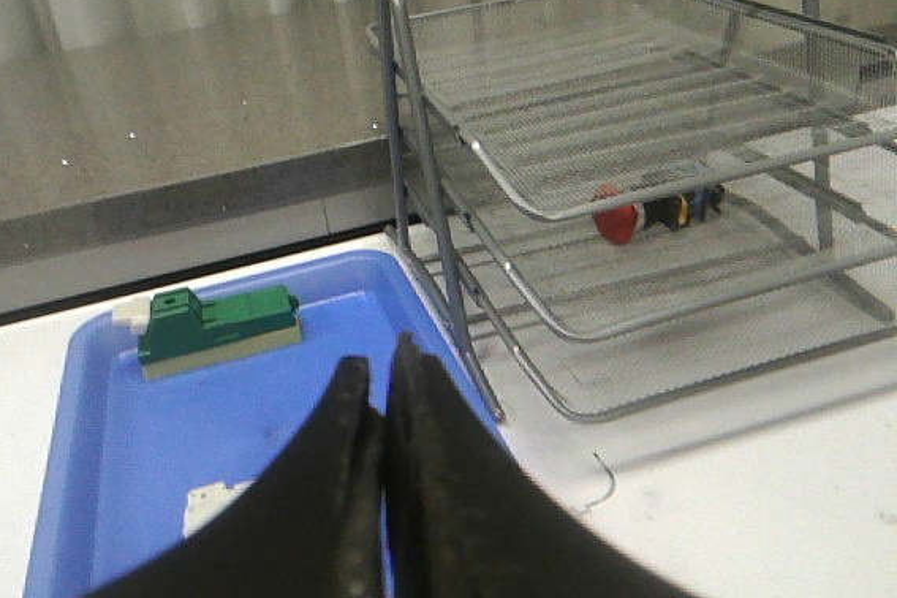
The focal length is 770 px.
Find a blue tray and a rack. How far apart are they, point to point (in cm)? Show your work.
Blue tray: pixel (135, 442), depth: about 52.2 cm
Rack: pixel (560, 106), depth: about 54.9 cm
Difference across the image: about 37.1 cm
Depth difference = 54.9 - 52.2 = 2.7 cm
Straight-line distance = sqrt(difference across the image^2 + depth difference^2) = sqrt(37.1^2 + 2.7^2) = 37.2 cm
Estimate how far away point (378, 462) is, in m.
0.103
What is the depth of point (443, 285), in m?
0.636
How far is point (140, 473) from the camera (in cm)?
49.5
